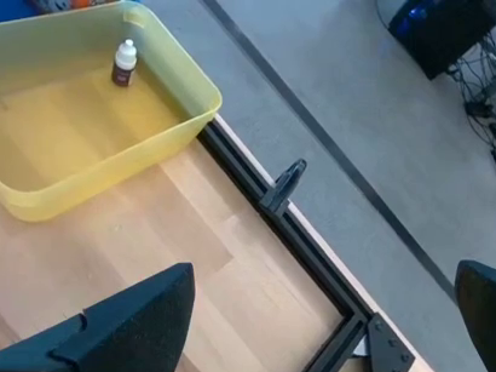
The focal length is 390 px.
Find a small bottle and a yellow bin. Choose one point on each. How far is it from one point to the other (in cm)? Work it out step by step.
Small bottle: pixel (124, 67), depth ≈ 35.4 cm
Yellow bin: pixel (53, 132), depth ≈ 32.5 cm
Difference across the image ≈ 8.0 cm
Depth difference = 35.4 − 32.5 = 2.9 cm
Total distance = √(difference across the image² + depth difference²) = √(8.0² + 2.9²) = 8.5 cm
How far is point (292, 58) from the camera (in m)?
1.885
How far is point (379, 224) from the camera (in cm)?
167.9
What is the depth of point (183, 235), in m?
0.342
